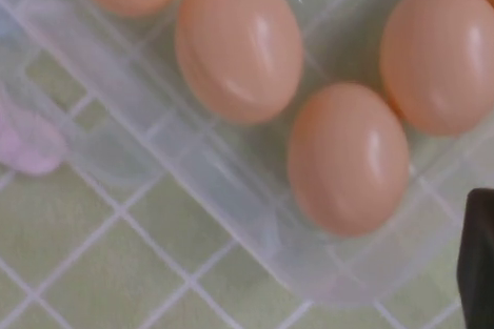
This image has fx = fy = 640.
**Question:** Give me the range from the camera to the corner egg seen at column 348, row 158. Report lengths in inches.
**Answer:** The corner egg seen at column 348, row 158 sits about 8.7 inches away.

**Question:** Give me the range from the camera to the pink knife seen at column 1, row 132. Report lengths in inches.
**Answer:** The pink knife seen at column 1, row 132 sits about 10.7 inches away.

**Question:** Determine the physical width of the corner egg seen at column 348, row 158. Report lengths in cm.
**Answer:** About 4.4 centimeters.

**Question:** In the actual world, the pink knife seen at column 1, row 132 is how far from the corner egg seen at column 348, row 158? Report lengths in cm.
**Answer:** That's roughly 14.9 centimeters.

